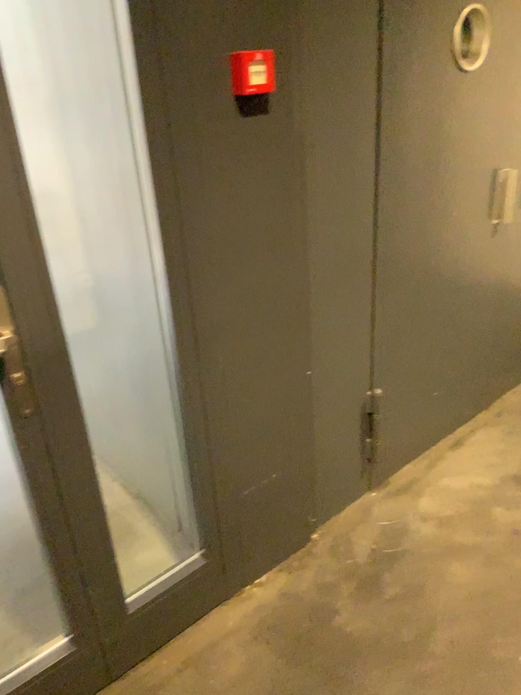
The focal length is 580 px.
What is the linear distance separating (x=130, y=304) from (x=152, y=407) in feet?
1.15

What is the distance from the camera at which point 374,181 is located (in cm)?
178

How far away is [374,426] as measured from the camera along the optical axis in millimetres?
2180

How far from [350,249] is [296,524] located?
945 mm

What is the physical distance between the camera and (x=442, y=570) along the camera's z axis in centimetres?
187

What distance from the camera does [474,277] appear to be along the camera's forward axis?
238 centimetres

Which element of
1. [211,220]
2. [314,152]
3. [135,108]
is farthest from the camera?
[314,152]

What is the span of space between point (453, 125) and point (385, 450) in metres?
1.23

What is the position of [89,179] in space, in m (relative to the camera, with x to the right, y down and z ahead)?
(-0.49, -0.47, 1.67)

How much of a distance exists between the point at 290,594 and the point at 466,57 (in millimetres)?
1851

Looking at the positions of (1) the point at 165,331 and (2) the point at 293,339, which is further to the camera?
(2) the point at 293,339

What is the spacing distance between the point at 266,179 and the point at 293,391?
66 centimetres

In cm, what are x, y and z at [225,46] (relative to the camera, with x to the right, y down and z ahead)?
(-8, -65, 127)

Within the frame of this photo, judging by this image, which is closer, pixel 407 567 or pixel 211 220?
pixel 211 220

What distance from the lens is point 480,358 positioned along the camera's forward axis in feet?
8.68

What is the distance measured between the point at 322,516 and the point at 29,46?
5.92 ft

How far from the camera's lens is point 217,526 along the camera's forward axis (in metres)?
1.71

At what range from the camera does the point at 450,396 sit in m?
2.54

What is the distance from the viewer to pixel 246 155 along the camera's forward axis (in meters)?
1.39

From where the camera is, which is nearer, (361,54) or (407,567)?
(361,54)

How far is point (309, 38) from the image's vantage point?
144 centimetres

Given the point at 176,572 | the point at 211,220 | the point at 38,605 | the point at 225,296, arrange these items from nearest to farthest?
the point at 211,220, the point at 225,296, the point at 176,572, the point at 38,605

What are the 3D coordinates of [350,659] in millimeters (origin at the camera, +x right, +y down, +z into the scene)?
(253, 890, 1602)
